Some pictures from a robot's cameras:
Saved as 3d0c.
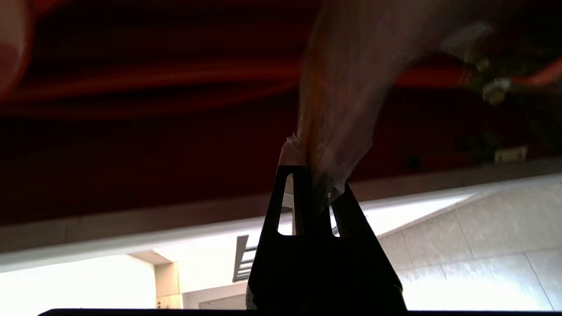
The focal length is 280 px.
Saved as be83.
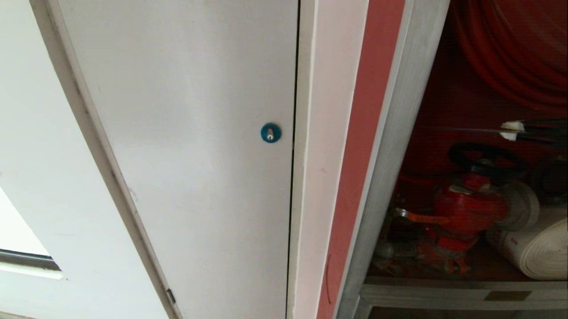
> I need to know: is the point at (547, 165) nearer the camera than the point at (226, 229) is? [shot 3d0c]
No.
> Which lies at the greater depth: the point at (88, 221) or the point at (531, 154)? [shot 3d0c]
The point at (531, 154).
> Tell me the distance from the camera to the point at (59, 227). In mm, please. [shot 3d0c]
196 mm.
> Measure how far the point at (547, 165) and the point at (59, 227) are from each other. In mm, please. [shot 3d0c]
446 mm.
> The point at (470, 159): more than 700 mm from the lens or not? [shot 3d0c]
No.
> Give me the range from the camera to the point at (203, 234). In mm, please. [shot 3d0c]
213 mm.
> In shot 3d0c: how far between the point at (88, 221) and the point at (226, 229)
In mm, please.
97 mm.
